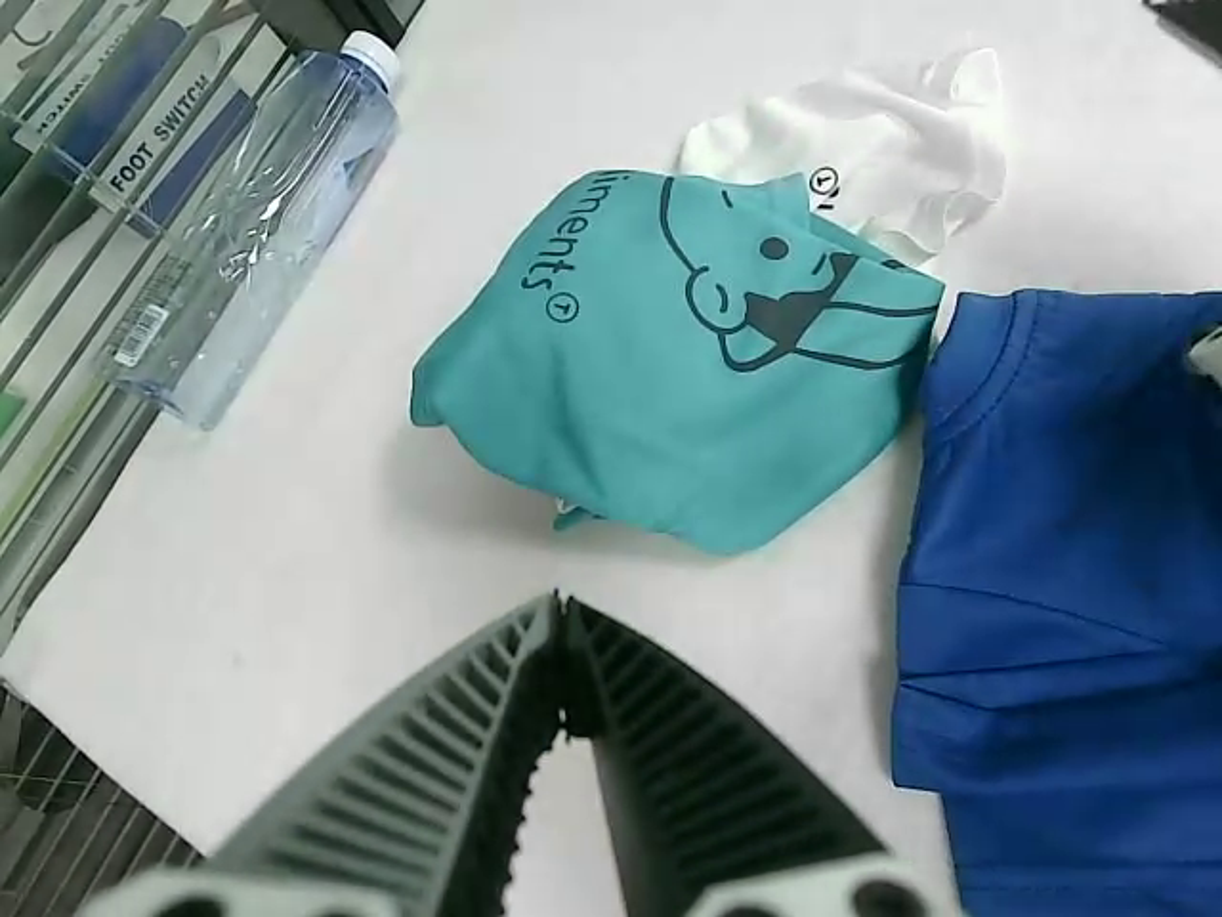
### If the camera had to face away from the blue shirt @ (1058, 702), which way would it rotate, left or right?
left

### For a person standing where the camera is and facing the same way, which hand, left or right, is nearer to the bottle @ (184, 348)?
left

